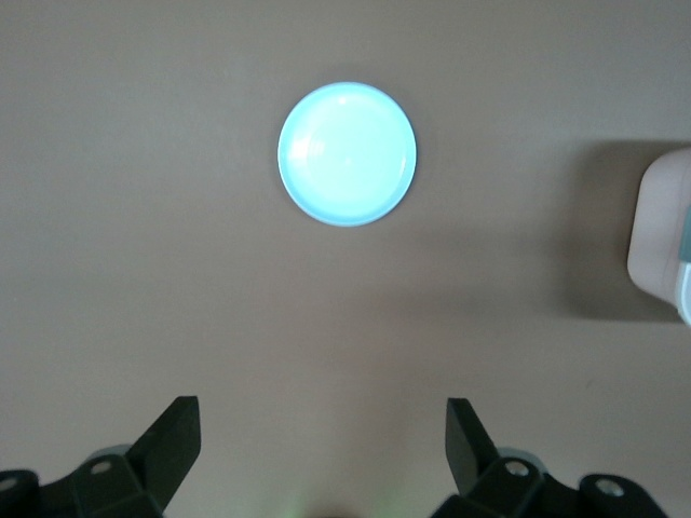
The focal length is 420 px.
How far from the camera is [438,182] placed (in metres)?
0.585

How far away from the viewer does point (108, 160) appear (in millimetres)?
585

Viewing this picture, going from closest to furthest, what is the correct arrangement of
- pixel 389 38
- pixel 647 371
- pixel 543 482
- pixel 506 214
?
pixel 543 482, pixel 389 38, pixel 506 214, pixel 647 371

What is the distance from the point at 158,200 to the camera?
59.5 cm

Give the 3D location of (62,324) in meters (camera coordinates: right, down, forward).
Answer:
(-0.438, 0.093, 0.634)

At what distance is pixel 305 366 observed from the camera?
0.641 m

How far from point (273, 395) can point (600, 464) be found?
0.535 m

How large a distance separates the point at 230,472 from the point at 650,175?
0.763 metres

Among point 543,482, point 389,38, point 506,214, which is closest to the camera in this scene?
point 543,482

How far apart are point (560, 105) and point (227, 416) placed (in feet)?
2.193

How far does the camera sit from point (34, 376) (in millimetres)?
651

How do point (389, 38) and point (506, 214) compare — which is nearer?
point (389, 38)

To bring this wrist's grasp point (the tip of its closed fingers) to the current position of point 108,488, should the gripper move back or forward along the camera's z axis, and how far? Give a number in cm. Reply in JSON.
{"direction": "back", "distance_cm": 6.8}

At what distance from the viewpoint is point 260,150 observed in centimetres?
58.0

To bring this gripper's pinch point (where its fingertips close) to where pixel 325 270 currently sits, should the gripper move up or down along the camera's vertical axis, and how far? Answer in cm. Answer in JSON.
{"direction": "up", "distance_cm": 5.3}

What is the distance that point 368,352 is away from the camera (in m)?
0.635

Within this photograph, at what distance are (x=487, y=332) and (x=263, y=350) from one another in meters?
0.338

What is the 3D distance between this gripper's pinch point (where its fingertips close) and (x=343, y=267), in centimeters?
44.9

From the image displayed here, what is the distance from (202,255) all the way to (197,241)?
22 millimetres

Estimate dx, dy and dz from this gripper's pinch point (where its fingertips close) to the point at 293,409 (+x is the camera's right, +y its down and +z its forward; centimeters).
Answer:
(-7.7, 16.7, 49.1)

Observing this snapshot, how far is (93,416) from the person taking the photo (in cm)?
66.3

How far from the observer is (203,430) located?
0.665 meters

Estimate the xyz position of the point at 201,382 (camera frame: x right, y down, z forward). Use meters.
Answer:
(-0.230, 0.185, 0.649)

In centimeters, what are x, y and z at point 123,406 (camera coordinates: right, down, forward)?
(-35.7, 22.6, 65.9)

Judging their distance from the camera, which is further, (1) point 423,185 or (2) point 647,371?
(2) point 647,371

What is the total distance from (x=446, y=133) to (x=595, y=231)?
25.7cm

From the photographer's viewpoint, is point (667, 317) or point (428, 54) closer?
point (428, 54)
